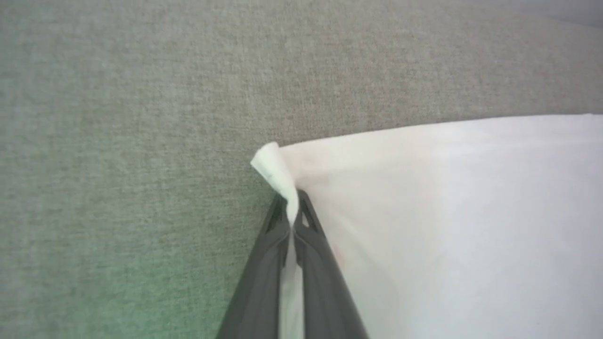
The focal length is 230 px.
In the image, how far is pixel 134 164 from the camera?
0.315ft

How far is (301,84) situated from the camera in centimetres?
11.3

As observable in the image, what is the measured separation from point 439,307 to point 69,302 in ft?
0.526

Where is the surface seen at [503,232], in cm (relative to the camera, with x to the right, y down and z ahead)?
(10.7, 3.6, 11.8)

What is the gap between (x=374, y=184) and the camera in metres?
0.110

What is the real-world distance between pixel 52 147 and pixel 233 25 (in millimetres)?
94

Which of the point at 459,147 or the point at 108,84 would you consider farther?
the point at 459,147

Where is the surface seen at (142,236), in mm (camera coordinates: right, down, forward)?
(-65, 30, 94)

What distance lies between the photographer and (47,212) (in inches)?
3.49

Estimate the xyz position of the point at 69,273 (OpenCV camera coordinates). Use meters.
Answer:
(-0.092, 0.044, 0.088)

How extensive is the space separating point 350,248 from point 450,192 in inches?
2.39

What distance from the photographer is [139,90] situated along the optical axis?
9.9cm

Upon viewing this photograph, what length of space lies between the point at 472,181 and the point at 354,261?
0.077 meters

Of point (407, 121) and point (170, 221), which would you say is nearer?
point (170, 221)

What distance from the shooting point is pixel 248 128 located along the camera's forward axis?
0.346 feet

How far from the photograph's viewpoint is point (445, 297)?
0.108 metres

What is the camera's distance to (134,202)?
9.5cm

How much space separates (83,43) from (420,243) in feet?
0.580

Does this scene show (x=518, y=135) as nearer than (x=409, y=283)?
No

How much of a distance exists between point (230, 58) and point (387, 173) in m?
0.092

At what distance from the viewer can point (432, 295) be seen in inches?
4.23
